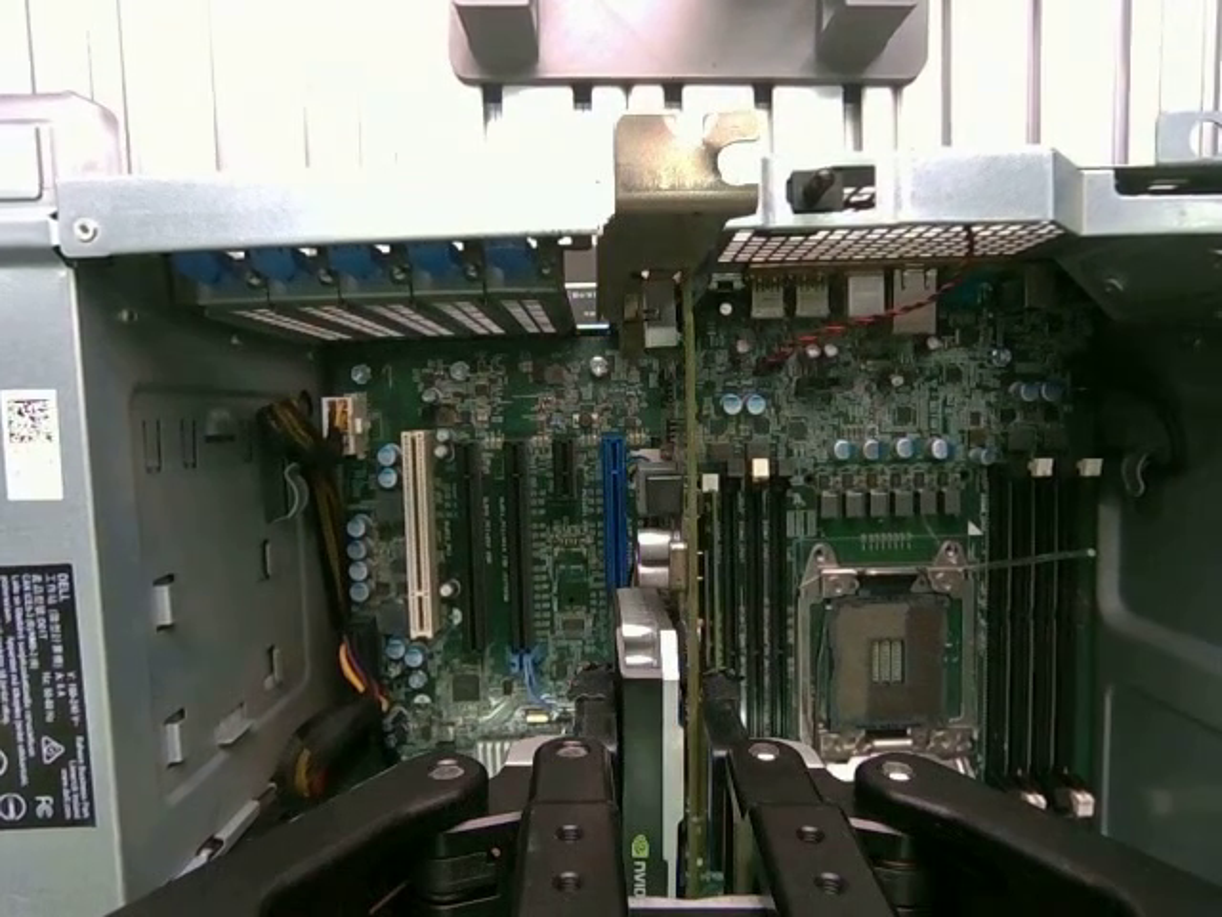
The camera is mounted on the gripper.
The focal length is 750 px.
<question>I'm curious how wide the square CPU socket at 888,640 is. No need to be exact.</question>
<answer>2 inches, roughly.</answer>
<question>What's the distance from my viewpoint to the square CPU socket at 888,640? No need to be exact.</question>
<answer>About 13 inches from the camera.</answer>
